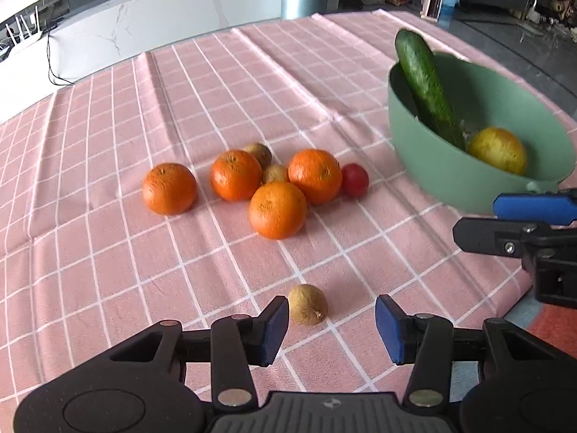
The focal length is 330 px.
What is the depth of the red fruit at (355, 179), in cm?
29.1
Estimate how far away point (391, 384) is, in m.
0.198
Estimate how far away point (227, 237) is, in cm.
25.0
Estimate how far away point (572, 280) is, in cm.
9.3
